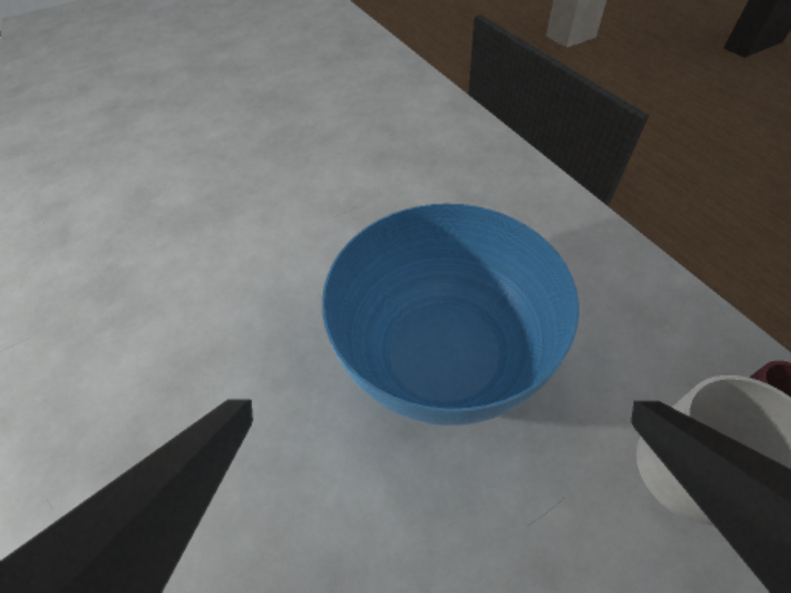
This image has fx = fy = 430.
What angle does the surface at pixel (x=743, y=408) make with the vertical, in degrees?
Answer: 1
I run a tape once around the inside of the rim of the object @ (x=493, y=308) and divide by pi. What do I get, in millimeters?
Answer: 175
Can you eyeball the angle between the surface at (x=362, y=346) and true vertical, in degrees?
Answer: 35
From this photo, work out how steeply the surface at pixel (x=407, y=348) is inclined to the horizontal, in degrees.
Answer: 0
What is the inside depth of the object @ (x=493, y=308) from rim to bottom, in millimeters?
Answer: 87
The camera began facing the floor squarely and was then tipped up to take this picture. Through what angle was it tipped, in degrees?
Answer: 36
